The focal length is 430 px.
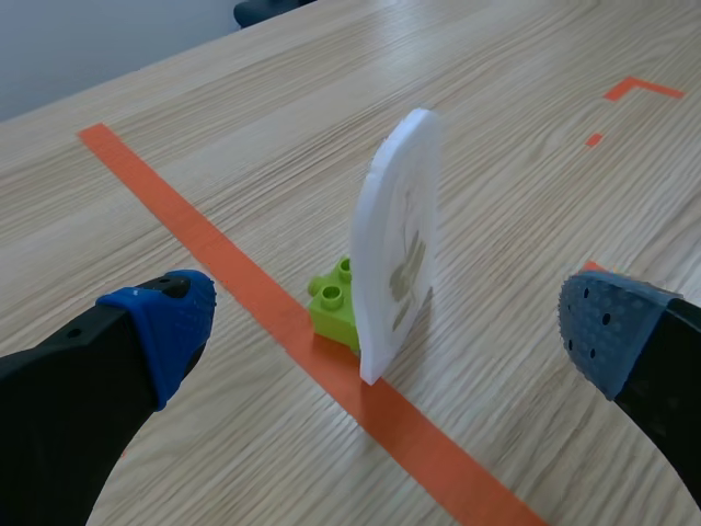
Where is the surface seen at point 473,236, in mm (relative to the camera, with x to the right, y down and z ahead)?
(61, -18, 220)

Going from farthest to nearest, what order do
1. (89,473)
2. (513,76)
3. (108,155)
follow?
1. (513,76)
2. (108,155)
3. (89,473)

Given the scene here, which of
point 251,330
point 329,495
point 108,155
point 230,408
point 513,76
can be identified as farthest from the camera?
point 513,76

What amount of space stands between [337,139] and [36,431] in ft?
0.807

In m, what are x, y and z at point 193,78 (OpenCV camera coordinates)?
(-0.130, -0.156, 0.346)

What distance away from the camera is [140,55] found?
1.079m

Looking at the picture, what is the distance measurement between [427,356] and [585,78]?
27.1 cm

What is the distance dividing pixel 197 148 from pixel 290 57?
5.43 inches

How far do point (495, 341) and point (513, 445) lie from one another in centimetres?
4.3

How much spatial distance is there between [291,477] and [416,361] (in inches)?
2.54

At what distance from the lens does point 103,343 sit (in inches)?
2.99

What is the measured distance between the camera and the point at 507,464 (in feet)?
0.486

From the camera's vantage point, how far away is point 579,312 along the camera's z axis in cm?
10.2

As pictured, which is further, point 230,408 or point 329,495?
point 230,408

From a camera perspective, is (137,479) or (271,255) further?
(271,255)

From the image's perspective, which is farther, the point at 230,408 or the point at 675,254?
the point at 675,254

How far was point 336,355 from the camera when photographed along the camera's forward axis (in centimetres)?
17.9

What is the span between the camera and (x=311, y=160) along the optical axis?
0.267m

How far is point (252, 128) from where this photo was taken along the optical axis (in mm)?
293

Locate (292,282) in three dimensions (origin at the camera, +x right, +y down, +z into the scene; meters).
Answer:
(-0.029, 0.005, 0.205)

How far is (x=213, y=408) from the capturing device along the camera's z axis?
167 millimetres

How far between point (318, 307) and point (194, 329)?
0.070m

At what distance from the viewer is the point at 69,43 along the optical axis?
0.917m
